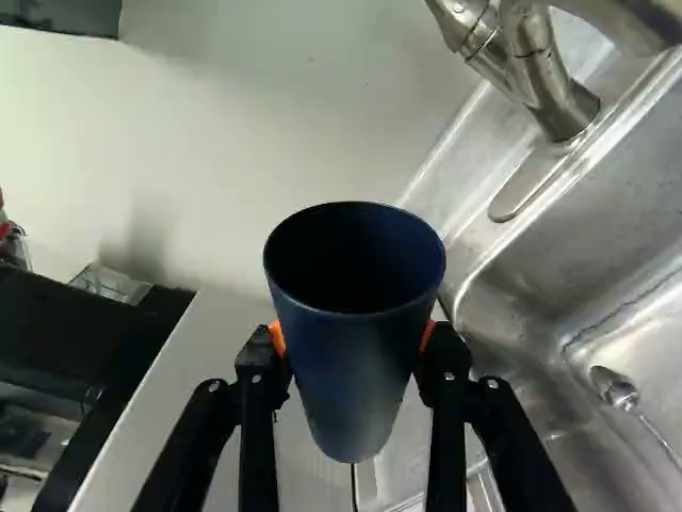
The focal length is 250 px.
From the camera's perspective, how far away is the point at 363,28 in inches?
12.26

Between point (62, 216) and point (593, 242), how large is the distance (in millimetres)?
822

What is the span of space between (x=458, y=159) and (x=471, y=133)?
0.036 m

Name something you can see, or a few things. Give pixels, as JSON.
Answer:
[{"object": "dark blue cup", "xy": [357, 362]}]

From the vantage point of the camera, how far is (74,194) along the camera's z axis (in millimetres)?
418

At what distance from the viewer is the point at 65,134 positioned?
36.4 cm

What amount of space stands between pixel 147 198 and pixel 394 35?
1.477ft

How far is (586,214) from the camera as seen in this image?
0.958 feet

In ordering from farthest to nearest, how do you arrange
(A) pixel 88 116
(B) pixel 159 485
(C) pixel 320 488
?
1. (A) pixel 88 116
2. (C) pixel 320 488
3. (B) pixel 159 485

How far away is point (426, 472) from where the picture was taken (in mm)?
279

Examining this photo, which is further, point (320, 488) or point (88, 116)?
point (88, 116)

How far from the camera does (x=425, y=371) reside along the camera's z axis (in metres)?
0.133

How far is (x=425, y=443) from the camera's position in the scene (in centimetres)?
29.9

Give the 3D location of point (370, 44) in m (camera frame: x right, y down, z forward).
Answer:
(0.025, -0.282, 0.321)

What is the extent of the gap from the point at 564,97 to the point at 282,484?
52.1 centimetres

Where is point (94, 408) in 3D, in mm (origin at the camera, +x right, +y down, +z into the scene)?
(-293, 163, 283)

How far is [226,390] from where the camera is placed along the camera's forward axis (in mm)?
122

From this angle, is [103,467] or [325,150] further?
[325,150]
